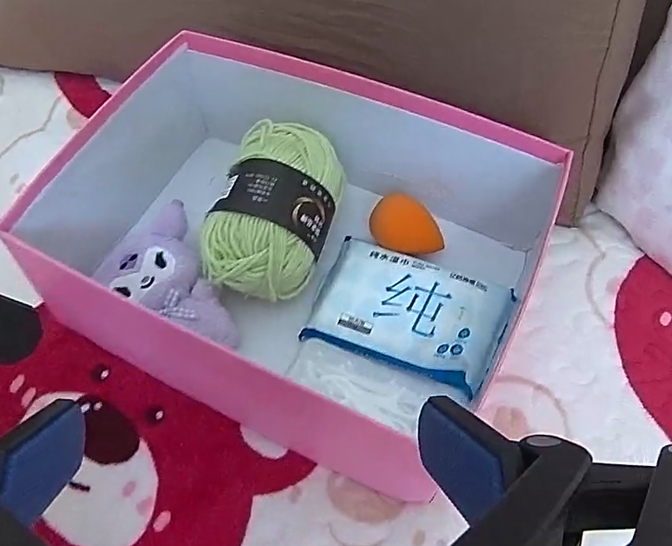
**Say the depth of the purple plush seen at (163, 283). Use millimetres.**
405 millimetres.

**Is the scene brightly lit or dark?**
Bright

**Can you tell how far the point at (596, 322) is from the camera, in millimetres?**
427 millimetres.

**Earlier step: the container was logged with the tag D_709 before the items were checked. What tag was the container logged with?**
D_709

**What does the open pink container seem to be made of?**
Cardboard

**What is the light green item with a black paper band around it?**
A ball of yarn

